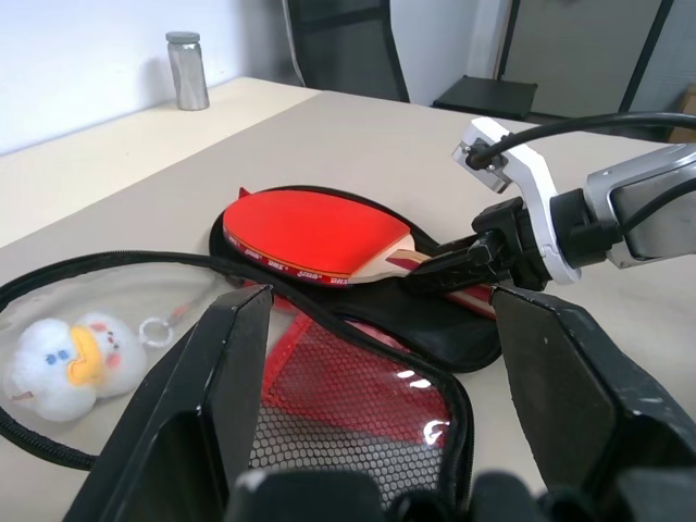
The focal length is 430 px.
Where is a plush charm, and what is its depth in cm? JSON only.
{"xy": [63, 367], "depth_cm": 22.9}
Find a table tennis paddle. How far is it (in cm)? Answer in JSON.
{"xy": [327, 256], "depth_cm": 32.6}
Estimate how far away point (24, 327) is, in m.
0.281
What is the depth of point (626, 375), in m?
0.063
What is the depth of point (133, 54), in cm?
66.8
